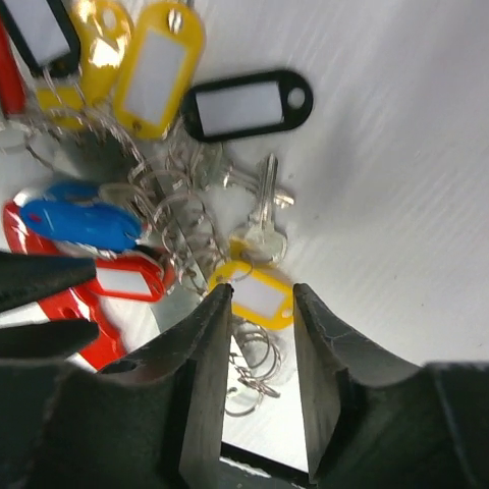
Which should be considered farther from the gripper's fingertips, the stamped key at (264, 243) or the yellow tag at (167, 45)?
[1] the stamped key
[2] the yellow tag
2
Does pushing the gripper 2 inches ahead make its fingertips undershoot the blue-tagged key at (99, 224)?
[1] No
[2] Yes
1
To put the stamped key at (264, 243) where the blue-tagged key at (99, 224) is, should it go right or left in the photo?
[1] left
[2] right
1
